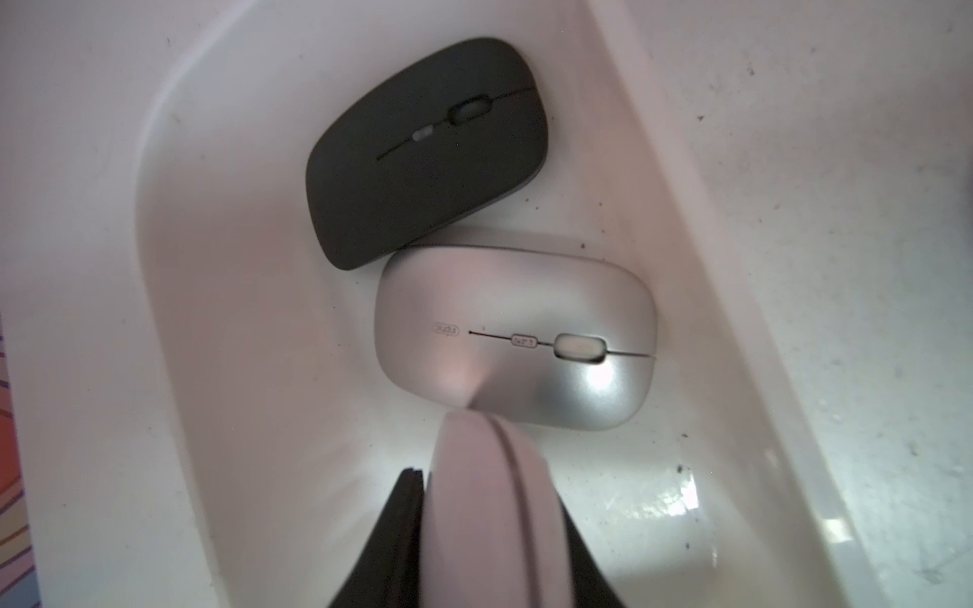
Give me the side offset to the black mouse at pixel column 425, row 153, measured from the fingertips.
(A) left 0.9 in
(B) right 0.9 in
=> A
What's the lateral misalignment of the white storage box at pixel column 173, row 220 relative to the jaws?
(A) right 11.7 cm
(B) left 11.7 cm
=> B
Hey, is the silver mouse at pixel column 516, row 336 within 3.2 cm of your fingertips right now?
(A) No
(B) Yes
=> A
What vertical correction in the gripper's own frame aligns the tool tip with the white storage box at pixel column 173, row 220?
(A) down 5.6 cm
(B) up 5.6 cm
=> B
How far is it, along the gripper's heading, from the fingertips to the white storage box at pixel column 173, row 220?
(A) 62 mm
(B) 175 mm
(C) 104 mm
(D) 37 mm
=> A
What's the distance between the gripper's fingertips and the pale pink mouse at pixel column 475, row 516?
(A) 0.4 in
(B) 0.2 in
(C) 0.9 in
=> C
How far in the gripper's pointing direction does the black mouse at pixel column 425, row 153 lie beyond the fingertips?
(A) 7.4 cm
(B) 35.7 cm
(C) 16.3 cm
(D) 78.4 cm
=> A
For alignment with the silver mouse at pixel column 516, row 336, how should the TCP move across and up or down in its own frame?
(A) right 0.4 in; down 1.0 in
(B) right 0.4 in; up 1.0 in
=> B
